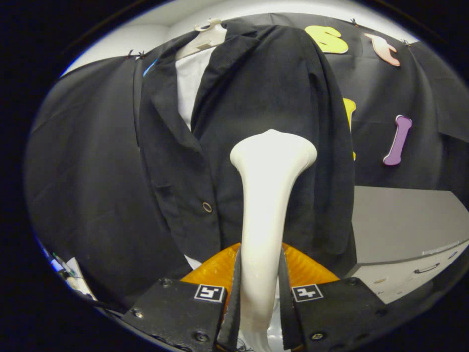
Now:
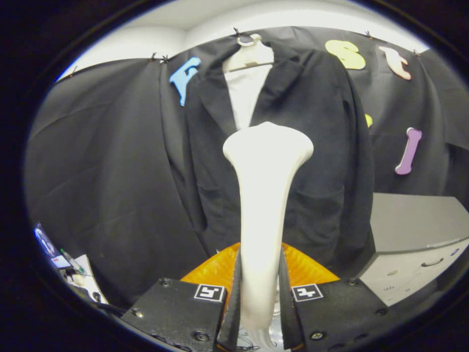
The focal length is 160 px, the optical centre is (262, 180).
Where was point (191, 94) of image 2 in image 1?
[143, 86]
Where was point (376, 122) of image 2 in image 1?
[361, 108]
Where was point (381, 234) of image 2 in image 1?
[365, 236]
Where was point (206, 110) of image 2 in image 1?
[151, 101]
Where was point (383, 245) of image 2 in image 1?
[366, 253]
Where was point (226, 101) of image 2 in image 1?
[172, 88]
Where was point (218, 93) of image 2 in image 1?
[165, 81]
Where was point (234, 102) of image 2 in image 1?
[180, 89]
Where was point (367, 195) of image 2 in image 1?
[346, 191]
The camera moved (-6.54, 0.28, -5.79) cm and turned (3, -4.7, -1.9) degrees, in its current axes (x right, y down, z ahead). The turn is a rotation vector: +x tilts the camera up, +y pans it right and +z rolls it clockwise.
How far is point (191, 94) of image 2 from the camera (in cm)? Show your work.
Match in image 1: (143, 86)
Lens distortion: too large to triangulate
Depth ≈ 29.6 cm
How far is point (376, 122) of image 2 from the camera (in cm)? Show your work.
Match in image 1: (361, 108)
Lens distortion: too large to triangulate
Depth ≈ 53.9 cm
